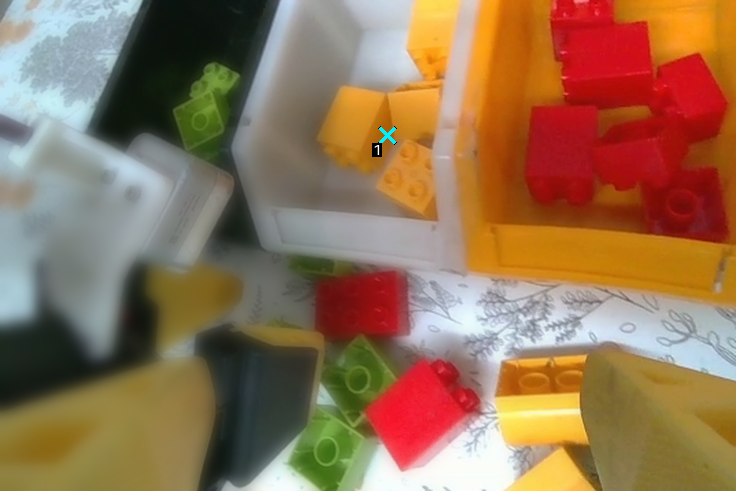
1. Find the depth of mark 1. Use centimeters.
Around 32.1 centimeters
